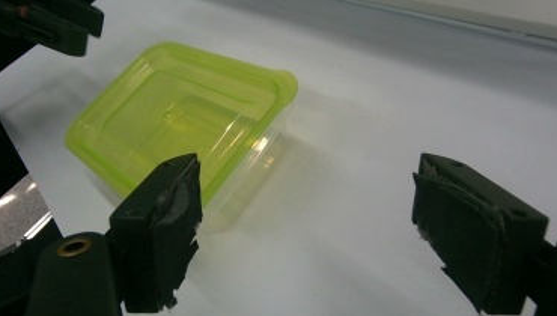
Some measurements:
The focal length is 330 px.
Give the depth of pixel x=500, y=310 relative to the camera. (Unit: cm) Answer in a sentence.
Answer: In camera coordinates, pixel x=500, y=310 has a depth of 7.2 centimetres.
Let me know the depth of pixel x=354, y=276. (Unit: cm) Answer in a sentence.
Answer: The distance between the lens and pixel x=354, y=276 is 17.1 centimetres.
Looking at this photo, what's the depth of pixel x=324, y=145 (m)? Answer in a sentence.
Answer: Pixel x=324, y=145 sits 0.220 metres from the camera.
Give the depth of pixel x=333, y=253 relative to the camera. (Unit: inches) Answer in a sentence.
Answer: The depth of pixel x=333, y=253 is 7.1 inches.
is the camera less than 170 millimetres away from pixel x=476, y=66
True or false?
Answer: false
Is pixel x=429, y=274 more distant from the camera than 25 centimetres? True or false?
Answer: false
